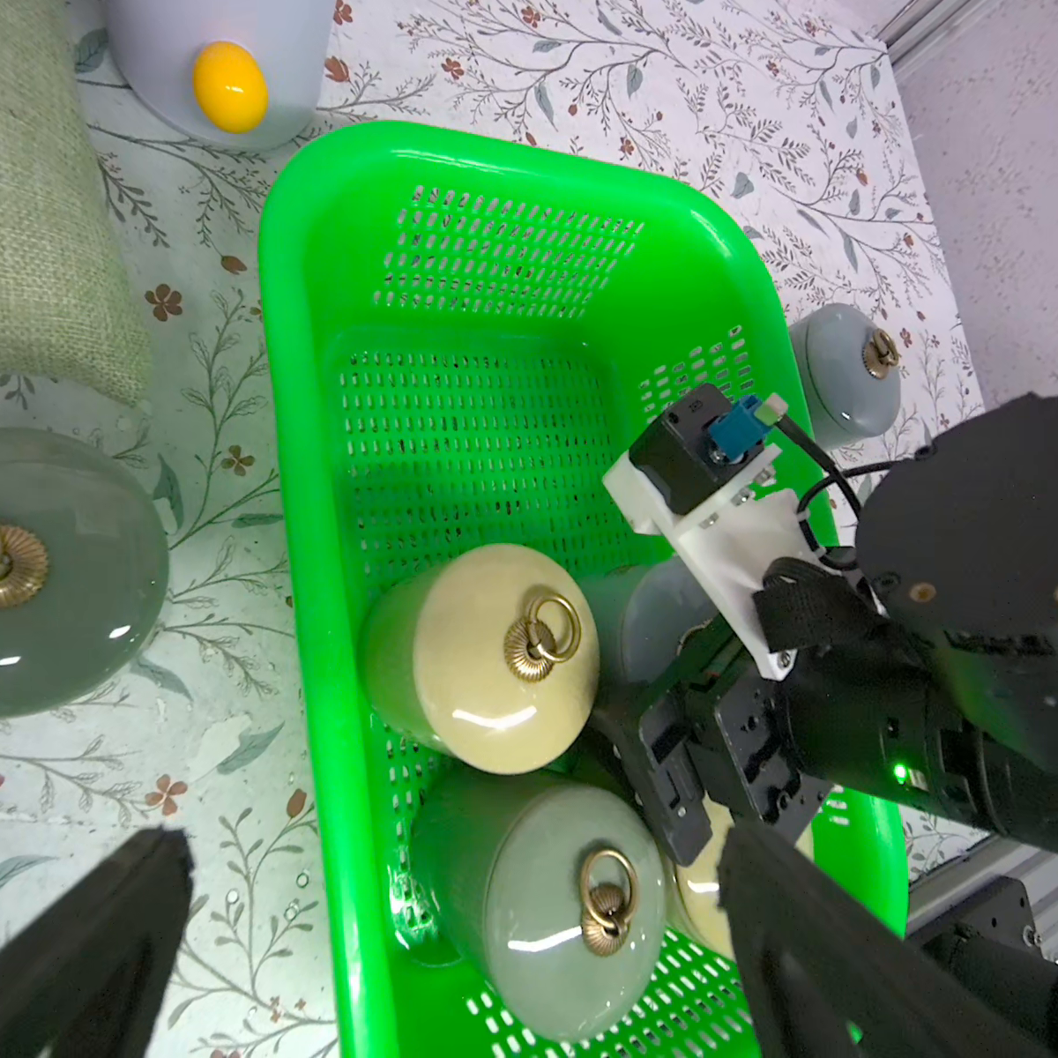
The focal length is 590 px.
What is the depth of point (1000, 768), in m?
0.156
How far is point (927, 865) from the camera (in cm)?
42.4
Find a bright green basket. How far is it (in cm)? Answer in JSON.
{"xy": [502, 292], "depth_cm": 32.1}
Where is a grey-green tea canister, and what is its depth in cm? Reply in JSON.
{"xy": [3, 563], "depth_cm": 15.8}
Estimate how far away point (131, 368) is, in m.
0.211
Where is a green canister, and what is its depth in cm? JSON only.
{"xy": [538, 868], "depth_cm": 20.6}
